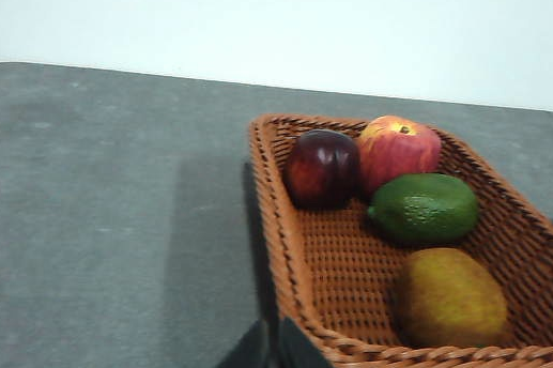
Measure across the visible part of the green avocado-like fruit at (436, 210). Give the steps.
Real size ~ 7.9 cm
Edges: (367, 210), (477, 210)
Size in pixels = 477 - 367 = 110 px
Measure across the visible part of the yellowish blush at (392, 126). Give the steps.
Real size ~ 4.5 cm
Edges: (363, 130), (415, 123)
Size in pixels = sqrt((415 - 363)**2 + (130 - 123)**2) = 52 px
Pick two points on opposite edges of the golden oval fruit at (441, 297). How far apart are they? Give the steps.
Real size ~ 6.1 cm
Edges: (394, 297), (505, 297)
Size in pixels = 505 - 394 = 111 px
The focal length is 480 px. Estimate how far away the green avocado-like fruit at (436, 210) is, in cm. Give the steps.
Distance = focal length * real size / size in pixels = 480 * 7.9 / 110 = 34.5 cm
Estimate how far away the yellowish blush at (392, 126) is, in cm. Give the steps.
Distance = focal length * real size / size in pixels = 480 * 4.5 / 52 = 41.5 cm
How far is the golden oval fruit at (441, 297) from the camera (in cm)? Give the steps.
Distance = focal length * real size / size in pixels = 480 * 6.1 / 111 = 26.4 cm
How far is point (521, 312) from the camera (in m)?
0.310
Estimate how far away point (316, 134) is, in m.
0.389
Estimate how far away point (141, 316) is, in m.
0.287
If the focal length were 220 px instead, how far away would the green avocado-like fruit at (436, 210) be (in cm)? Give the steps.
Distance = focal length * real size / size in pixels = 220 * 7.9 / 110 = 15.8 cm
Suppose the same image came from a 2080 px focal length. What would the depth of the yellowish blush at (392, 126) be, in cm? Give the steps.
Distance = focal length * real size / size in pixels = 2080 * 4.5 / 52 = 180.0 cm
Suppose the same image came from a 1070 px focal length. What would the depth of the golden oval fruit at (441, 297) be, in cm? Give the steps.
Distance = focal length * real size / size in pixels = 1070 * 6.1 / 111 = 58.8 cm
